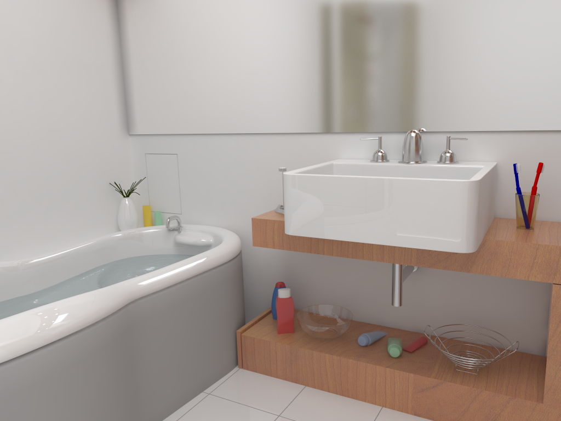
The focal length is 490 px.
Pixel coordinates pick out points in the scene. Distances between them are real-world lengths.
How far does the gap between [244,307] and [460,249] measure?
1180 mm

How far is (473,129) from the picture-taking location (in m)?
1.87

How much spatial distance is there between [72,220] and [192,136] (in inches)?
29.2

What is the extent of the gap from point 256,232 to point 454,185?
2.87 feet

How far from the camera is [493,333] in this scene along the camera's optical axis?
1984 mm

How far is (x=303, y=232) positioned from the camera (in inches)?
66.9

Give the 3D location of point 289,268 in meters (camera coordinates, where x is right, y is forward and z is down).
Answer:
(0.04, 2.41, 0.29)

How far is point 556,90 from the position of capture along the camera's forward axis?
1713 mm

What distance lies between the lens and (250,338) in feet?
7.06

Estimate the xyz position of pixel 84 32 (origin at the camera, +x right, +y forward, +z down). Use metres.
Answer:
(-0.99, 2.46, -0.90)

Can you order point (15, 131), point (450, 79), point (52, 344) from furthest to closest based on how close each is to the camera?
point (15, 131), point (450, 79), point (52, 344)

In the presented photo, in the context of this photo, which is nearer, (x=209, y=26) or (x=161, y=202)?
(x=209, y=26)

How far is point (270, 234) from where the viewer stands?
200 centimetres

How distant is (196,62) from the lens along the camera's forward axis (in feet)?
8.01

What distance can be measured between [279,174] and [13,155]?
1205 mm

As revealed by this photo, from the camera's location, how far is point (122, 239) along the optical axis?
2.46 meters

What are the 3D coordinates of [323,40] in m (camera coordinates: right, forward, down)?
(0.19, 2.10, -0.73)

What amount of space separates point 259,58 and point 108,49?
90 cm

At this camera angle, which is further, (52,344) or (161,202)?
(161,202)

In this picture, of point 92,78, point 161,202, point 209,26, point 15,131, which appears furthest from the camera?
point 161,202

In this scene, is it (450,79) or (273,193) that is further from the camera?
(273,193)

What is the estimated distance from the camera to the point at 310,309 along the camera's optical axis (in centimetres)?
224

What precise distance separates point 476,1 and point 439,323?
1288 mm
